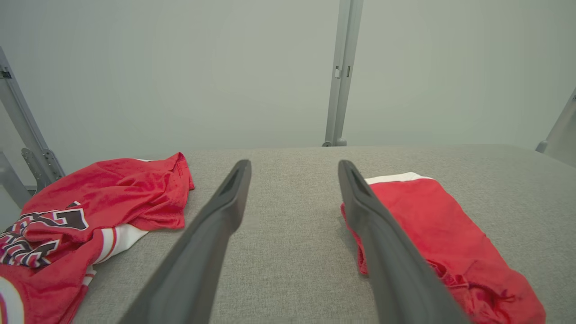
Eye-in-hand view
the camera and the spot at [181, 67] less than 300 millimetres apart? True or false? false
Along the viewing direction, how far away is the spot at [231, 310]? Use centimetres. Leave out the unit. 19.8
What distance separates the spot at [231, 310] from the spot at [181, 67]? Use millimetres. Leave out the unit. 656
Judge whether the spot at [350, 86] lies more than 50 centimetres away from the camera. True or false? true
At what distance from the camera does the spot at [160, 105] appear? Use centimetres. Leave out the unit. 69.0
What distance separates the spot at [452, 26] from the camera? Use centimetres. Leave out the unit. 66.7
